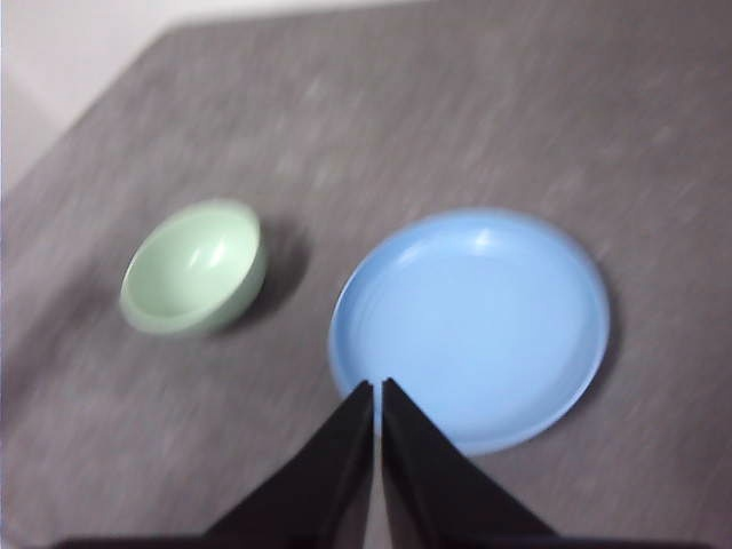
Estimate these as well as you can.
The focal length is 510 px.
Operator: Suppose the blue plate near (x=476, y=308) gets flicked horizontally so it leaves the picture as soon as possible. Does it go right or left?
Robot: Right
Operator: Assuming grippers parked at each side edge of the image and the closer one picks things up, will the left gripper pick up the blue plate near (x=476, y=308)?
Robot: No
